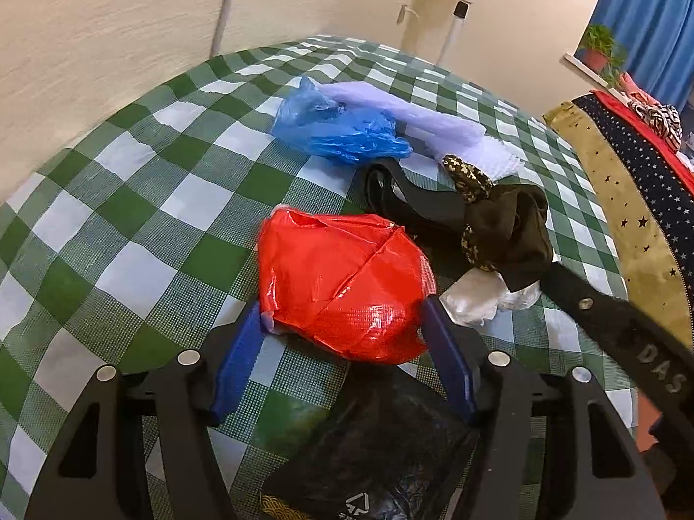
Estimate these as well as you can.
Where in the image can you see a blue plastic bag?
x=340, y=132
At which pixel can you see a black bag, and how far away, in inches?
x=374, y=456, 3.6 inches
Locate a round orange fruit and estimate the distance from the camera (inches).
I can't tell, because I don't see any round orange fruit.
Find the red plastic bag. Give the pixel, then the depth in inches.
x=340, y=285, 4.4 inches
